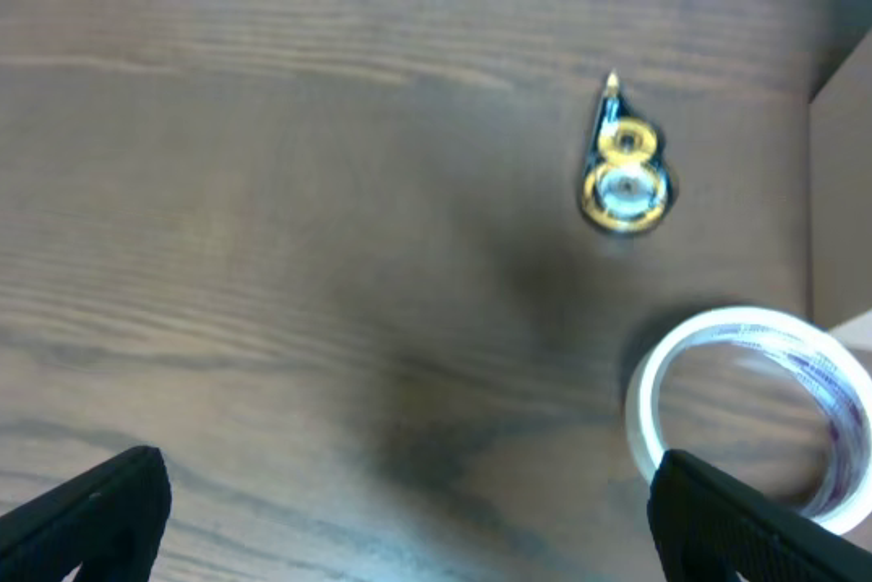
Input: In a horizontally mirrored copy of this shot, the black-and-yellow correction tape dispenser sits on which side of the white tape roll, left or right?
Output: Right
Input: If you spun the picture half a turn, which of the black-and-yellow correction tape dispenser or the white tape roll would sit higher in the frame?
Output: The white tape roll
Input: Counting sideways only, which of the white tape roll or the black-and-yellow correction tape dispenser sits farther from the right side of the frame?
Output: The black-and-yellow correction tape dispenser
